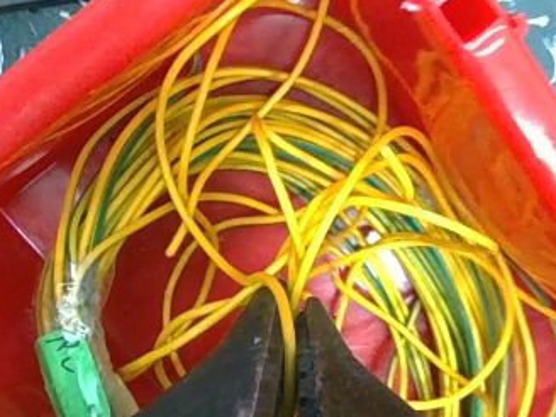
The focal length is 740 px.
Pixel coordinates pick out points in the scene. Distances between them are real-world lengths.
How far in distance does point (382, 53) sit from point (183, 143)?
49mm

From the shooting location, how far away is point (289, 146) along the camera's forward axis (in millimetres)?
175

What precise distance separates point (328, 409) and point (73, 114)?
6.4cm

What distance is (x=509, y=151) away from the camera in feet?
0.385

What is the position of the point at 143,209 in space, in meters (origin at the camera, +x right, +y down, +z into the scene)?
(-0.028, 0.000, 0.156)

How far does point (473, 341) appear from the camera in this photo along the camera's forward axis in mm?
189

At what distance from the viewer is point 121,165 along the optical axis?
6.18 inches

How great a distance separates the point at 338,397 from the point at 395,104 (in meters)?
0.105

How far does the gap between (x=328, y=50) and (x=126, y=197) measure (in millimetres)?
62

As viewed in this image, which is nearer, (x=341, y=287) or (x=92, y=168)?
(x=92, y=168)

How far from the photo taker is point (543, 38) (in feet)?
0.610

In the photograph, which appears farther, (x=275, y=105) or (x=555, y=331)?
(x=555, y=331)

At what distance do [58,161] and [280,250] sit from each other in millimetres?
60

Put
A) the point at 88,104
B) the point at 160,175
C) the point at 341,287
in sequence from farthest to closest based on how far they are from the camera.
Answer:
the point at 341,287 > the point at 160,175 > the point at 88,104

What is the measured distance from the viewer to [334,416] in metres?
0.083

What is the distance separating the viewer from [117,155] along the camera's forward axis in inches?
6.14

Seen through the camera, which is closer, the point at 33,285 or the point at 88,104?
the point at 88,104

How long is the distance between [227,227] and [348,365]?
0.291ft

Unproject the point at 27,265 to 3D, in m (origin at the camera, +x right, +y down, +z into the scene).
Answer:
(-0.061, 0.014, 0.182)

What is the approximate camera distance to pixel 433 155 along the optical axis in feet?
0.574

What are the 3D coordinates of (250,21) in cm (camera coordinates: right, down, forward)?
(-0.7, -4.5, 17.8)

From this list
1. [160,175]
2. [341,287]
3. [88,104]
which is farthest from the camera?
[341,287]

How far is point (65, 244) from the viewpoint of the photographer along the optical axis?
0.486 ft
